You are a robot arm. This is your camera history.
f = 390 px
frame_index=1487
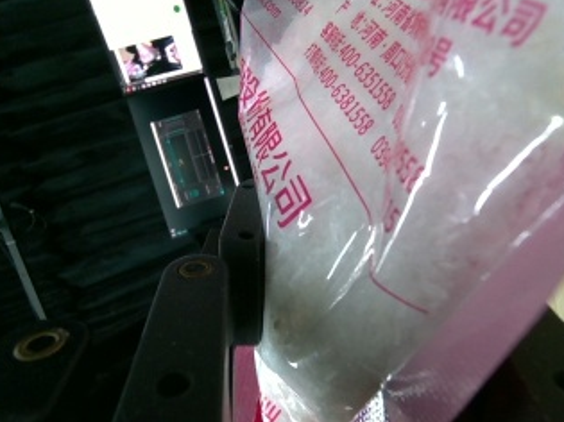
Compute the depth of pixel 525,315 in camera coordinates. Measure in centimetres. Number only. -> 6
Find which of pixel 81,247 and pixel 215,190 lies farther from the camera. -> pixel 81,247
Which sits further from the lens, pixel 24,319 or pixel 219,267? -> pixel 24,319
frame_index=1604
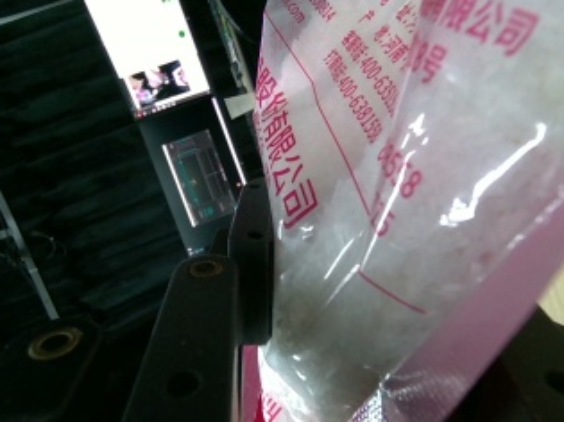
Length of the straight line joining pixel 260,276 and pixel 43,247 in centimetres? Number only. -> 284
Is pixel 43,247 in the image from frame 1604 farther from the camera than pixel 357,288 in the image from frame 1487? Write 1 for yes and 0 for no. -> 1
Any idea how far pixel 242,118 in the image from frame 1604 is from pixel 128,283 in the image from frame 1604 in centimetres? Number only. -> 143
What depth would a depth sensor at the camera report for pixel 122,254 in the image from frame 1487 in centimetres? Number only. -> 251
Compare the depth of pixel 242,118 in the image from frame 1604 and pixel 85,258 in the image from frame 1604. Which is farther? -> pixel 85,258 in the image from frame 1604
